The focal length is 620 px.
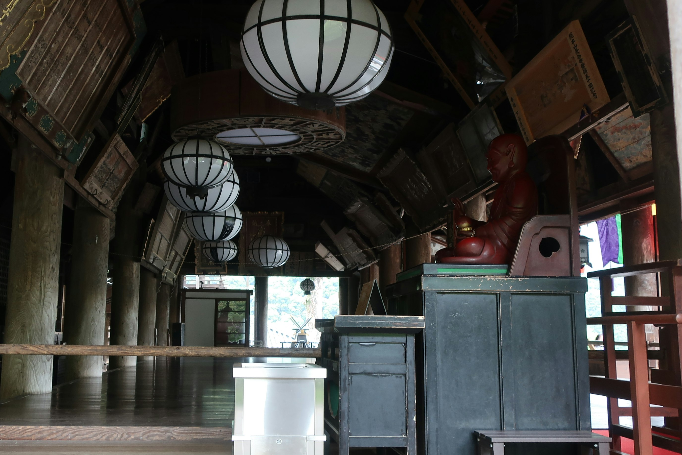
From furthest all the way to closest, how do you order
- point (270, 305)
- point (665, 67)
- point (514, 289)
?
point (270, 305) > point (665, 67) > point (514, 289)

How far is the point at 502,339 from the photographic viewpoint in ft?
9.94

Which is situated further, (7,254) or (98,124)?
(7,254)

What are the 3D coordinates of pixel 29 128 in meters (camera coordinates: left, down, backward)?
(2.65, -0.85, -5.09)

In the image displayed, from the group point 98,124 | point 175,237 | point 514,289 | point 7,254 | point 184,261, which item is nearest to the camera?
point 514,289

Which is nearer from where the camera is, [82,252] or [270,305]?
[82,252]

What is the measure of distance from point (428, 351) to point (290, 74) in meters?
1.83

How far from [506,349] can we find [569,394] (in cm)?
35

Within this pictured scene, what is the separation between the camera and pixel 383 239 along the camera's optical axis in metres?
12.1

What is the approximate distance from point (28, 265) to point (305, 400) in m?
4.06

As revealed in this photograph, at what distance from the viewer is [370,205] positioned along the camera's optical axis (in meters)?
11.5

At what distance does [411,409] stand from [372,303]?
582 mm

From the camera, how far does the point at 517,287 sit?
3.07 m

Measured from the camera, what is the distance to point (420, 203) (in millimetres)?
8332

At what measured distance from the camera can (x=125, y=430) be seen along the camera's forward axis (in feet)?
12.6

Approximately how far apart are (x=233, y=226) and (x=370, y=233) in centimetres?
400

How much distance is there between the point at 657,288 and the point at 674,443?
1.31 metres

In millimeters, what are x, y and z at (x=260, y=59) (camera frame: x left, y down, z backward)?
(499, -1032, -3788)

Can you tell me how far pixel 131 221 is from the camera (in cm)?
1077

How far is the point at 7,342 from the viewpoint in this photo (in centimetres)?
565

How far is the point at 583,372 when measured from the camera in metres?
3.05

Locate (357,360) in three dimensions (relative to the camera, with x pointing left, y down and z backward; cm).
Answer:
(-8, 63, -299)

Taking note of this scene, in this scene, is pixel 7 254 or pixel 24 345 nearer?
pixel 24 345
